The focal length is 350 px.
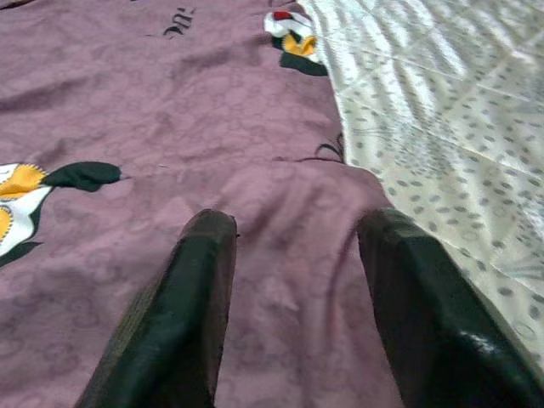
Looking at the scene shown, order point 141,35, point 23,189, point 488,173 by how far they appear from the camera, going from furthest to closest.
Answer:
point 141,35
point 488,173
point 23,189

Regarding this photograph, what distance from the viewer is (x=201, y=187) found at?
0.200 m

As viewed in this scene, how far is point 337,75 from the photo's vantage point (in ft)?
1.243

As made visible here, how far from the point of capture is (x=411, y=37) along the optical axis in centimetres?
42.8

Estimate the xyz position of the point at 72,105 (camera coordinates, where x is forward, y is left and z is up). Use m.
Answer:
(0.315, 0.180, 0.086)

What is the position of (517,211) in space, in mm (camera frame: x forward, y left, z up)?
(247, -176, -7)

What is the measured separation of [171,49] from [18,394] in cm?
32.7

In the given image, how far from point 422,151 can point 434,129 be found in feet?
0.112

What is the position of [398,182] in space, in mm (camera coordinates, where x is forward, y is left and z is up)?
(271, -100, 14)

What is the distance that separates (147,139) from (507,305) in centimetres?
26.9

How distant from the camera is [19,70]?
0.375 meters

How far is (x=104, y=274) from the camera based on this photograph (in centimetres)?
17.3

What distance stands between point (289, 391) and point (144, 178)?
16.1cm

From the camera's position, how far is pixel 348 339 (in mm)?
151

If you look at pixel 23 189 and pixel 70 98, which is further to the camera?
pixel 70 98

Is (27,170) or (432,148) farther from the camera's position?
(432,148)

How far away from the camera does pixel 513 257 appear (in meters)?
0.222

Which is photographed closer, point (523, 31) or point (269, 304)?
point (269, 304)

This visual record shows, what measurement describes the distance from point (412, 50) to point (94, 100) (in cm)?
35.0

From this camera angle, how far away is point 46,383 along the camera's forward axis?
157 mm

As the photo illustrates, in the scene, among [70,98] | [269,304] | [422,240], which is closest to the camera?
[422,240]

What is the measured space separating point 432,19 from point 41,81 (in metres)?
0.472

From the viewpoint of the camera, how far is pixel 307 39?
16.05 inches
